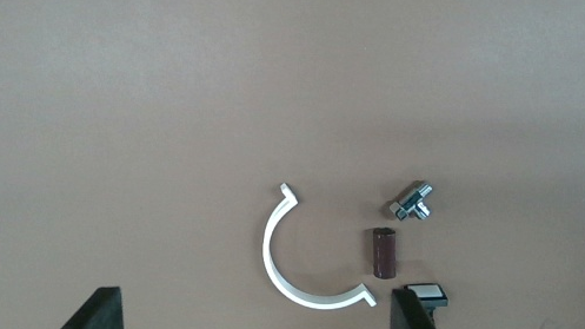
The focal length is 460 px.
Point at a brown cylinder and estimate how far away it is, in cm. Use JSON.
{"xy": [384, 237], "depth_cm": 58.5}
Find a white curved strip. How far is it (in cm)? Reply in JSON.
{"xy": [319, 302], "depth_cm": 60.4}
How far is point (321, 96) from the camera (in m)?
0.588
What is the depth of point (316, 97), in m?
0.588
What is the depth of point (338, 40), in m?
0.579
